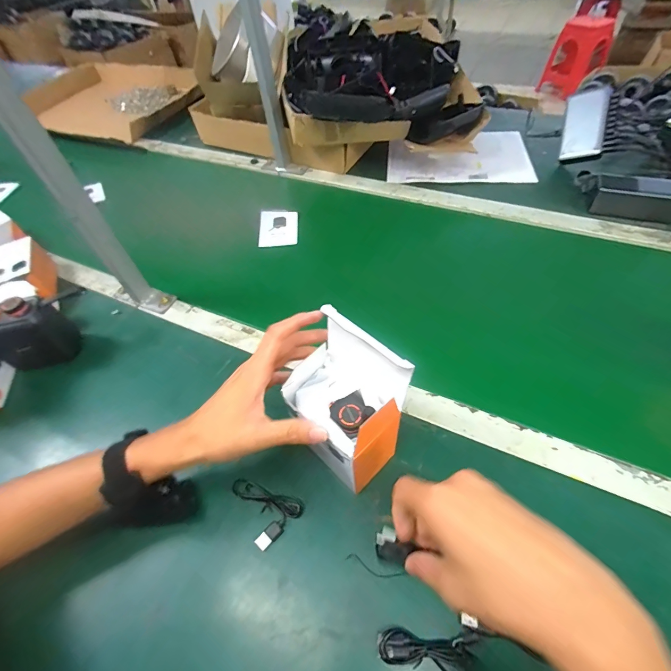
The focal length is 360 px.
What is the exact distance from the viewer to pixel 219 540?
0.363m

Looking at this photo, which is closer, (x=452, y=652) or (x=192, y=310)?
(x=452, y=652)

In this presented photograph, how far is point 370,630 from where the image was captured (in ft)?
1.035

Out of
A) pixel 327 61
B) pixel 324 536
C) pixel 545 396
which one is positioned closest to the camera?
pixel 324 536

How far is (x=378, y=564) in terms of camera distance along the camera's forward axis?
33.9 centimetres

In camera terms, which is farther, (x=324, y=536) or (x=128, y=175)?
(x=128, y=175)

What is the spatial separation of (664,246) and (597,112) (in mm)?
286

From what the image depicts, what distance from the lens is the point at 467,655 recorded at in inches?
11.70

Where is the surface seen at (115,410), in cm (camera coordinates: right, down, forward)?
(-31.3, 10.7, 51.3)

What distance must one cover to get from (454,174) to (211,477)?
0.704 metres

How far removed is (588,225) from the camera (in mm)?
614

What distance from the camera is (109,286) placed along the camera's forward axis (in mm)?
609

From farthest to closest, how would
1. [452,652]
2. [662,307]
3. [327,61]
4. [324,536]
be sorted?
[327,61] > [662,307] > [324,536] > [452,652]

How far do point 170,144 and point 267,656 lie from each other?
1023 mm

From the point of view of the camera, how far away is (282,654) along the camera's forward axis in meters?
0.309

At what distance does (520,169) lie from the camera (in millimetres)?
737

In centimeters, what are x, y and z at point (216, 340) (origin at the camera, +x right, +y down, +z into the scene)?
(-17.3, 0.7, 52.3)

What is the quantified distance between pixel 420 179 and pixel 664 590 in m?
0.696

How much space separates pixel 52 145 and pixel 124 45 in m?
2.397

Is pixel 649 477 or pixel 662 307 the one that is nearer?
pixel 649 477

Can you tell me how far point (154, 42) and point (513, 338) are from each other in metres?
2.721

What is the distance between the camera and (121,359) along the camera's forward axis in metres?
0.519

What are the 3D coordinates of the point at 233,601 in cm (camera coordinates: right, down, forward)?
(-9.4, 24.7, 33.5)
